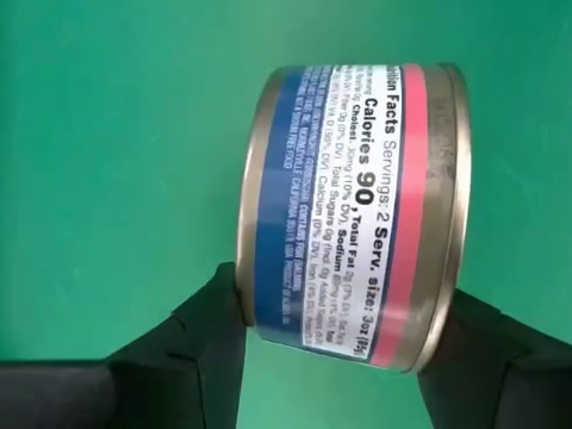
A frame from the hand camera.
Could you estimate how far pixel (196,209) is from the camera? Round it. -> About 6 in.
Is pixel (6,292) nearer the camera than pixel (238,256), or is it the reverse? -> Pixel (238,256).
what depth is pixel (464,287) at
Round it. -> About 6 in.
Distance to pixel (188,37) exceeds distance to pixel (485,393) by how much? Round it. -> About 3 in.
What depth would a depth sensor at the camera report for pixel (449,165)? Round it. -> About 3 in.
